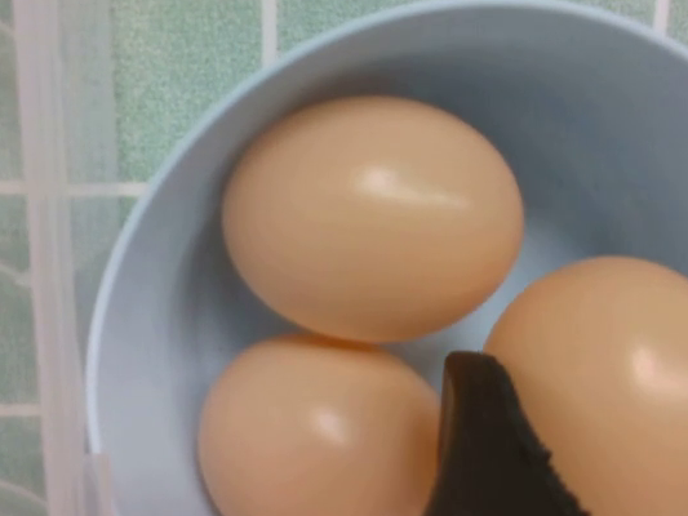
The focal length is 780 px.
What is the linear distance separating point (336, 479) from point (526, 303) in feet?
0.13

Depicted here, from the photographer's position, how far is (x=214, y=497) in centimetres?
12.8

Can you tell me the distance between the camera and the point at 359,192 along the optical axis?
0.11 metres

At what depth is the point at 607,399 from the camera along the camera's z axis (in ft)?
0.35

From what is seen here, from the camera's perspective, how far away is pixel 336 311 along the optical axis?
0.384 ft

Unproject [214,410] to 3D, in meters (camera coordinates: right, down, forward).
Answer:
(-0.021, 0.025, 0.126)

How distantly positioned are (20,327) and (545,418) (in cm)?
10.1

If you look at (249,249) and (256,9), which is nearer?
(249,249)

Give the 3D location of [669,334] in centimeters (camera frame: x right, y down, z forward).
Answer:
(4.5, 1.1, 10.9)

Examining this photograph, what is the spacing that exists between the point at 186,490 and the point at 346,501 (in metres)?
0.03

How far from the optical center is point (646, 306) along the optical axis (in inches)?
4.41

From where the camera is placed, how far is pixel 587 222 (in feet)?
0.51

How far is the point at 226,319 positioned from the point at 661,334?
0.08 metres

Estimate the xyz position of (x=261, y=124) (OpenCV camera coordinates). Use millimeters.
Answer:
(-12, -20, 117)

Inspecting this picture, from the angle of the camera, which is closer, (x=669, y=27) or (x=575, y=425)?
(x=575, y=425)

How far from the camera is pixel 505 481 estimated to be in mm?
77

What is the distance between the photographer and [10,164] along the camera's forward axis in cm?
14.6

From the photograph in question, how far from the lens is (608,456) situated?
10.5 cm

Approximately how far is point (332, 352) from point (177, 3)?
7.2 centimetres

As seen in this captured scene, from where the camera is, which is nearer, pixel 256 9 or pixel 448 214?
pixel 448 214
